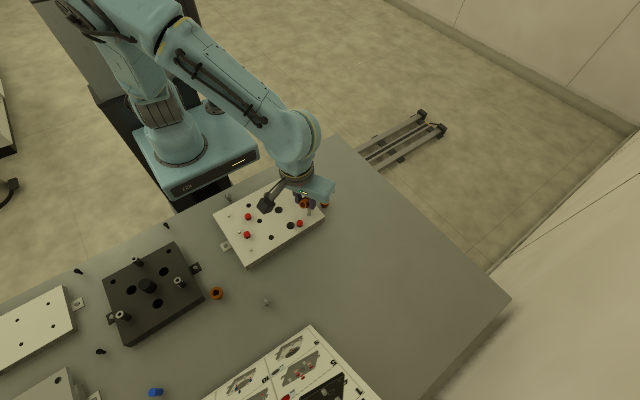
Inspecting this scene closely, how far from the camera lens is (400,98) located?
94.68 inches

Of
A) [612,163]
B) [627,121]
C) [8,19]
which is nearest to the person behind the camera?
[612,163]

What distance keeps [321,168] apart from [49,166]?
205.6 centimetres

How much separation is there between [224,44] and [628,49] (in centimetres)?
322.9

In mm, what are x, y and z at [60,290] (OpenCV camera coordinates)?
(-559, 195, 613)

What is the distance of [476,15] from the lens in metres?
2.70

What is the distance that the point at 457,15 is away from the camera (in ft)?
9.30

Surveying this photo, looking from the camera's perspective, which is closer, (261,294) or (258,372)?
(258,372)

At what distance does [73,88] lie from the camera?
91.03 inches

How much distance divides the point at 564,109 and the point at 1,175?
418.7cm

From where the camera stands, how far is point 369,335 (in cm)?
60.4

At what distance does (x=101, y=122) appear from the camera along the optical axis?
6.929 ft

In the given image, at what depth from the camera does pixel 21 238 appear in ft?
5.21

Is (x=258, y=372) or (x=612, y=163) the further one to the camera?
(x=612, y=163)

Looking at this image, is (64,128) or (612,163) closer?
(612,163)

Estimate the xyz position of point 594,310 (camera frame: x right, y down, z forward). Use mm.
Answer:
(380, 153, 395)

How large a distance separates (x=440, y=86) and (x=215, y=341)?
8.716 feet

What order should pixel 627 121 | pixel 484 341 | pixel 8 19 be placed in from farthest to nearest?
pixel 8 19 > pixel 627 121 > pixel 484 341

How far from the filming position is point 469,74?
263.9 cm

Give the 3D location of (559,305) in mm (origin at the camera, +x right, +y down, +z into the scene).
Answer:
(417, 184, 496)

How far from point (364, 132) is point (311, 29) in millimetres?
1572

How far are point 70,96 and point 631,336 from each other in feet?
10.41

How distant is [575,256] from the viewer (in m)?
0.67
